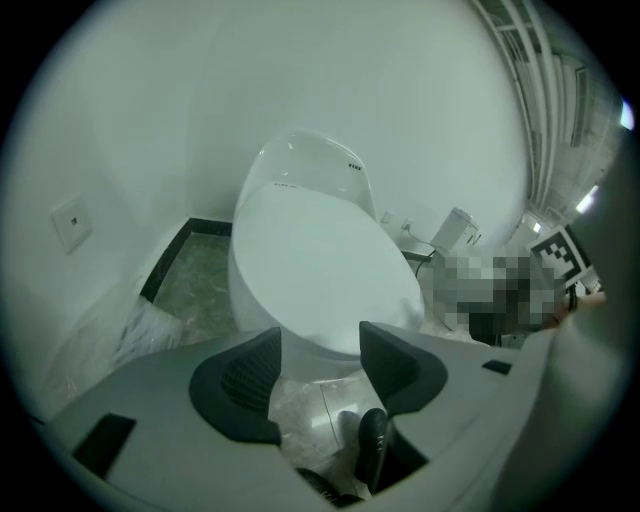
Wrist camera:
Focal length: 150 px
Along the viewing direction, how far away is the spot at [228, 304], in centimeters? 50.7
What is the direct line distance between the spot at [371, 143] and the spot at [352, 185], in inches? 17.1
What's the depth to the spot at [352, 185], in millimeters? 471
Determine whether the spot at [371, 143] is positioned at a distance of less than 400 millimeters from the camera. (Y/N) N
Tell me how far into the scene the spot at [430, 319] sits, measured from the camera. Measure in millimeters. 818
